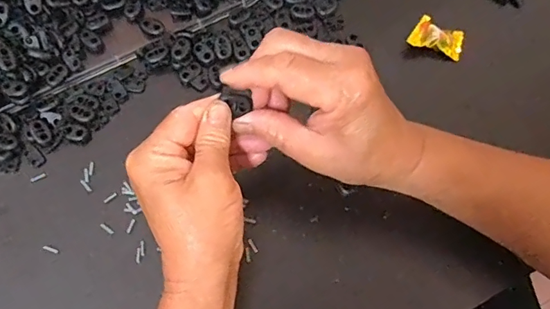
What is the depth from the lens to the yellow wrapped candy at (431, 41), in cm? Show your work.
Edge pixels: (409, 33), (462, 50)
Physical span across the line of sight ≈ 4.7 cm
Apparent span = √((462 - 409)² + (50 - 33)²) = 56 px
Focal length ≈ 470 px
Depth = focal length × physical span / apparent span = 470 × 4.7 / 56 = 39.4 cm
